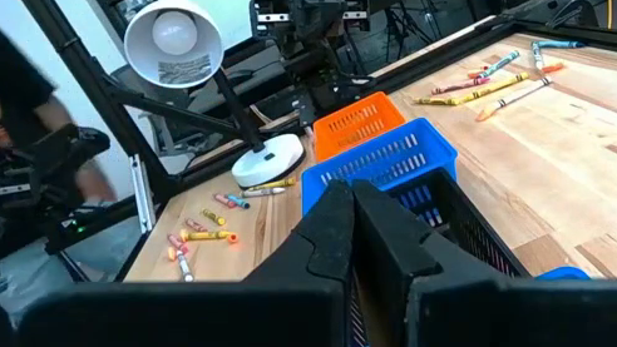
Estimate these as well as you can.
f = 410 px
fingertips to the black basket located at (429,196), forward component along the gripper's pointing direction only in cm?
=> 22 centimeters ahead.
What is the Euclidean distance from the gripper fingertips to the blue basket located at (410,150) in cm?
=> 37 centimeters in a straight line.
Should the hand be moved left or right to match up with the black basket located at (429,196)?
=> Easy: right.
